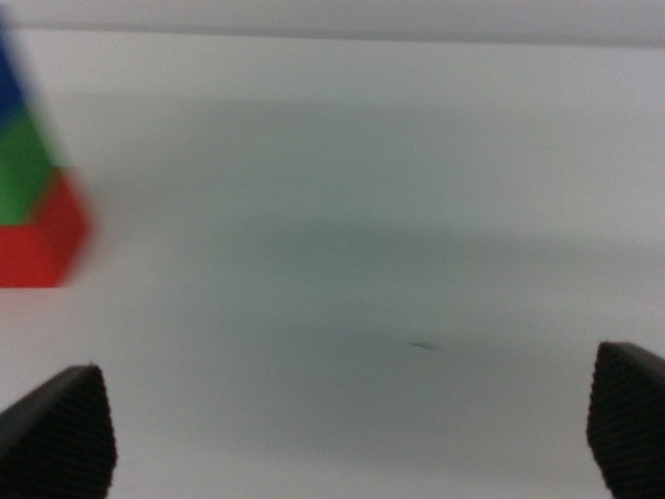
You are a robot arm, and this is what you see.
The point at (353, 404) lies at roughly 0.294 m from the camera.
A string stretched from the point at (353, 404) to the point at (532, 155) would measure 0.218 m.
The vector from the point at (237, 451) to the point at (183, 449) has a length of 0.024 m.
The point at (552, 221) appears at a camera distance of 0.369 m.
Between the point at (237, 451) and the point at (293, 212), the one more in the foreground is the point at (237, 451).
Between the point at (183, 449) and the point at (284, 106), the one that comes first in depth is the point at (183, 449).
